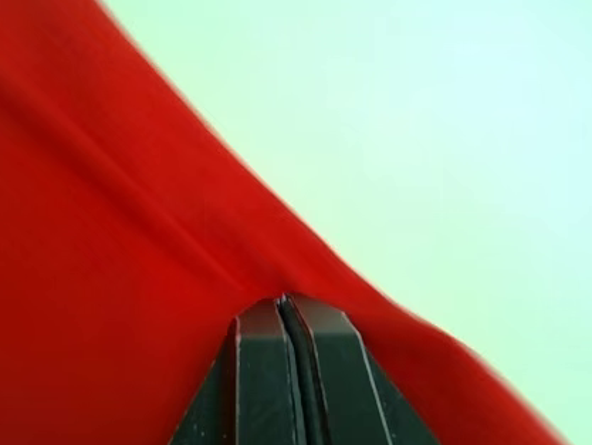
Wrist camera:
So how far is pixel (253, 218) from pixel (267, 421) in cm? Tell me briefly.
It comes to 5.1 centimeters.
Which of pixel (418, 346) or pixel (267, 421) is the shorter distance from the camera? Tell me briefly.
The nearer one is pixel (267, 421).
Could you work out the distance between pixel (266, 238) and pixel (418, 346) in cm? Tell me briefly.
Around 3.3 centimeters, point to point.
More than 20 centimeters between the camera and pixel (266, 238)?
No
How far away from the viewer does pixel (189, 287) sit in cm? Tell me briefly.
9.7 centimeters, roughly.
